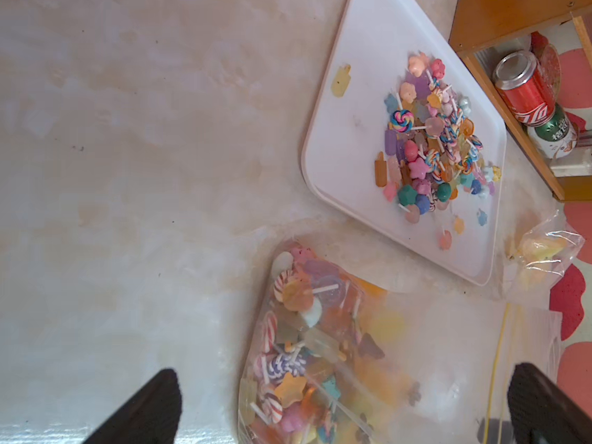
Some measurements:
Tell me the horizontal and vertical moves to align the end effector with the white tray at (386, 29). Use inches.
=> Correction is 2 inches to the right and 2 inches up.
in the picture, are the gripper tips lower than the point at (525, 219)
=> Yes.
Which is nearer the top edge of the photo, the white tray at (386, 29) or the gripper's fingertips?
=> The white tray at (386, 29) is closer to the top edge than the gripper's fingertips.
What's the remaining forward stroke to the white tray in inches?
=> 15 inches along the approach axis.
